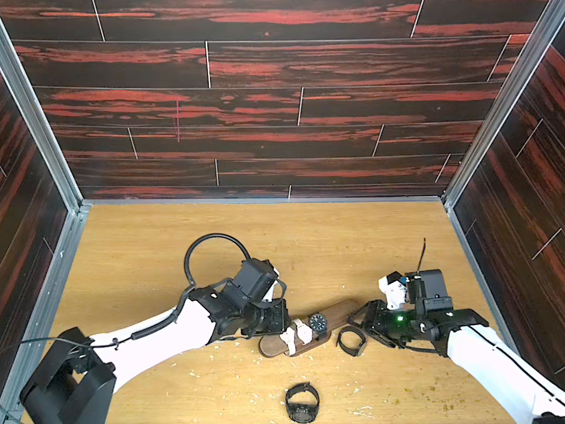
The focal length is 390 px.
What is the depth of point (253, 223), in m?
1.18
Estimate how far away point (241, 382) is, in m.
0.87
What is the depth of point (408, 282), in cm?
71.4
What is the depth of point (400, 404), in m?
0.85
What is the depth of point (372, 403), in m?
0.85
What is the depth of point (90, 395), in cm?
42.6
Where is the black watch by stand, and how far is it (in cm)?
(339, 342), 92.4 cm
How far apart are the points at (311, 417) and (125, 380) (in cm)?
45.7
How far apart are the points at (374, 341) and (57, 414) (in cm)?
71.1
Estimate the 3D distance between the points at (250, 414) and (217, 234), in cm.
39.2
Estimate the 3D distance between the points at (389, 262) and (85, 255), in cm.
85.4
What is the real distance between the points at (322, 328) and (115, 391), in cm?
51.4
